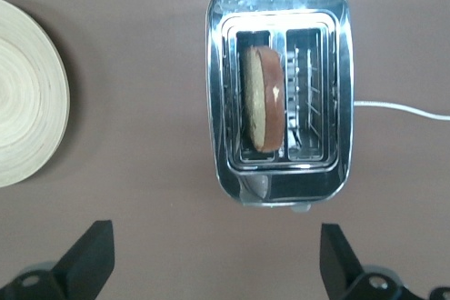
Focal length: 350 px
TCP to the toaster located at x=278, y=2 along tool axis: 21.3 centimetres
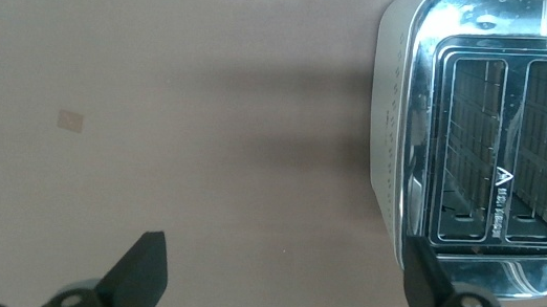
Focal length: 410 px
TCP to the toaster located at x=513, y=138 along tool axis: 13.3 centimetres
